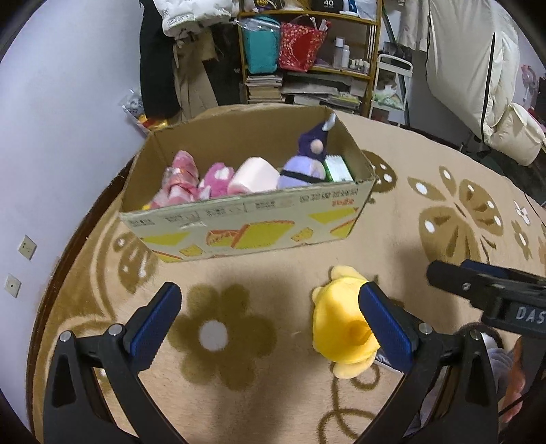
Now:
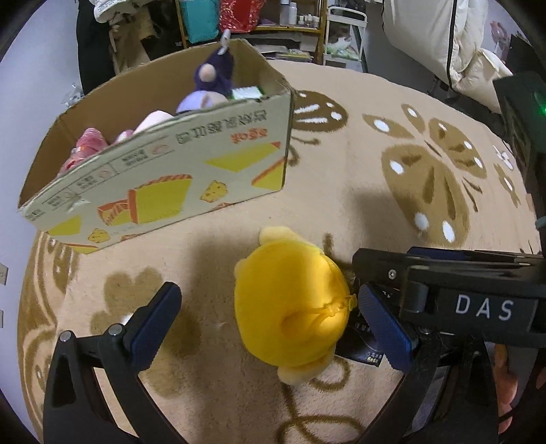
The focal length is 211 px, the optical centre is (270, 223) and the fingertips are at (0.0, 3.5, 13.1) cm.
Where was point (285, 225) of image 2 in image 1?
[349, 265]
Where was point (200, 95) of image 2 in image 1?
[309, 163]
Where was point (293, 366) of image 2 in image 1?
[349, 364]
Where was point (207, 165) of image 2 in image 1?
[308, 217]
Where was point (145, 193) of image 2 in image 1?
[255, 228]
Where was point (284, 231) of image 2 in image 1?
[350, 270]
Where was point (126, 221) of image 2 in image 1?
[226, 244]
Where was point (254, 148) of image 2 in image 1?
[341, 210]
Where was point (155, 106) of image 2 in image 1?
[251, 151]
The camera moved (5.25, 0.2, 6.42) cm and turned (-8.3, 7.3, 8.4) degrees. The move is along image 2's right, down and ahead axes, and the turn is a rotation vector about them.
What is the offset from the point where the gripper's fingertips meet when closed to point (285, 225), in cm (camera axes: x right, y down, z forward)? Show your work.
Match in image 1: (349, 265)
Lens distortion: too large to triangulate
Estimated depth: about 19.1 cm
Right of the camera = (x - centre x) * depth / focal length = (285 - 270) * 19.1 / 211 = 1.4 cm
Down from the camera = (y - centre y) * depth / focal length = (225 - 223) * 19.1 / 211 = 0.2 cm
From the fingertips = (right, down, depth) - fingertips = (1.4, 0.2, 19.1) - (0.0, 3.5, 13.1) = (1.4, -3.3, 6.0) cm
Between the fingers? no
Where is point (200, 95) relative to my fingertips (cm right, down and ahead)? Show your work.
Match in image 1: (309, 163)
Lens distortion: too large to triangulate
Estimated depth: about 12.7 cm
Right of the camera: about -5.1 cm
Down from the camera: about -9.2 cm
From the fingertips = (right, down, depth) - fingertips = (-5.1, -9.2, 12.7) - (0.0, 3.5, 13.1) = (-5.1, -12.7, -0.4) cm
Between the fingers? no
